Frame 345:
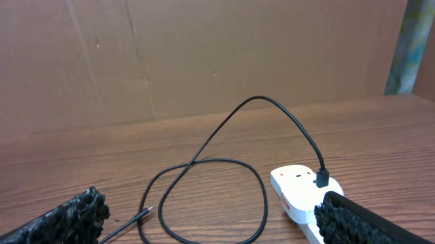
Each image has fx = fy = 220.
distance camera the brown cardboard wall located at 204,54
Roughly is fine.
58 centimeters
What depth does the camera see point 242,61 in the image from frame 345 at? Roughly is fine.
58 centimeters
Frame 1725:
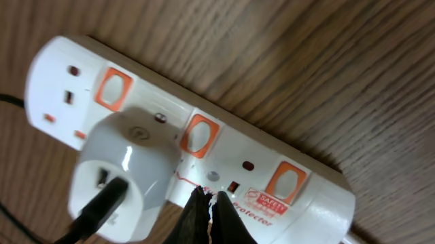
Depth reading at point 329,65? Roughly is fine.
12 centimeters
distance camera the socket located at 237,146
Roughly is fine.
12 centimeters
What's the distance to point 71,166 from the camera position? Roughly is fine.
19 centimeters
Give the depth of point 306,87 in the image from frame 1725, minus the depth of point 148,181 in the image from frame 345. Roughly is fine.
-27 centimeters
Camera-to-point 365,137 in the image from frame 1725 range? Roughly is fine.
13 centimeters
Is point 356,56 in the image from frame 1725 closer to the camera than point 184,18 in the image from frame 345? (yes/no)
yes
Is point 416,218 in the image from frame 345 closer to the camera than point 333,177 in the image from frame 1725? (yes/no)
no
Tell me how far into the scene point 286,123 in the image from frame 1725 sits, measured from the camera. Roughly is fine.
14 centimeters
